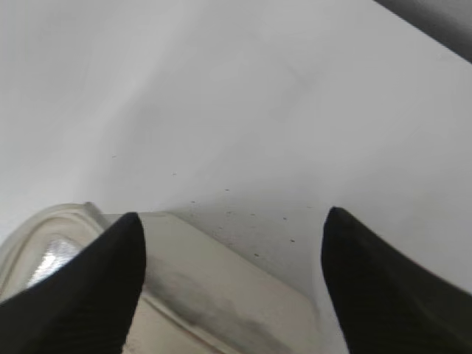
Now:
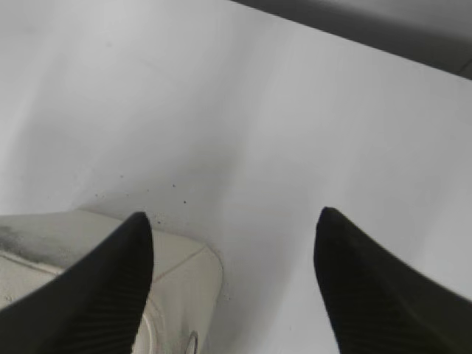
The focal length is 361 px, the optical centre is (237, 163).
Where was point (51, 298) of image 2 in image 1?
on the gripper
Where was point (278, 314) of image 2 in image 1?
out of view
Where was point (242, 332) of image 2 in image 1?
out of view
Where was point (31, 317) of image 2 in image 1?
on the gripper
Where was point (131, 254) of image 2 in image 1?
on the gripper
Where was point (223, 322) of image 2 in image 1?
out of view
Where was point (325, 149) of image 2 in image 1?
[458, 208]
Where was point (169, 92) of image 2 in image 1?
[282, 96]
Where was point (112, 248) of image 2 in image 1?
on the gripper
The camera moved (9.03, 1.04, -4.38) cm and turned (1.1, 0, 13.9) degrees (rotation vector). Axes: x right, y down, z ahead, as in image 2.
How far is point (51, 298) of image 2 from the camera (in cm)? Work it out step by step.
Same point in image 1: it moves with the camera, so can't triangulate
Depth by eye ≈ 7.3 cm
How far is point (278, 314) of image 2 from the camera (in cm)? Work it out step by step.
Same point in image 1: out of view, so can't triangulate
Depth by eye ≈ 30.8 cm
